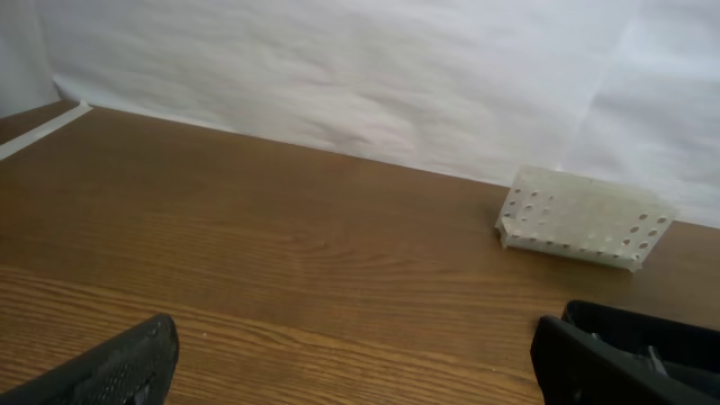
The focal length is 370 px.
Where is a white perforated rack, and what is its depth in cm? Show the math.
Pixel: (591, 219)
Endpoints: (578, 258), (594, 179)
Size in the image = √((594 - 578)² + (258 - 179)²) = 81 px
Real size ≈ 10.5 cm
Distance = focal length × real size / size in the image = 370 × 10.5 / 81 = 48.0 cm
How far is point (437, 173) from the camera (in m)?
0.641
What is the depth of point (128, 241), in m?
0.372
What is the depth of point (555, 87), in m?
0.553
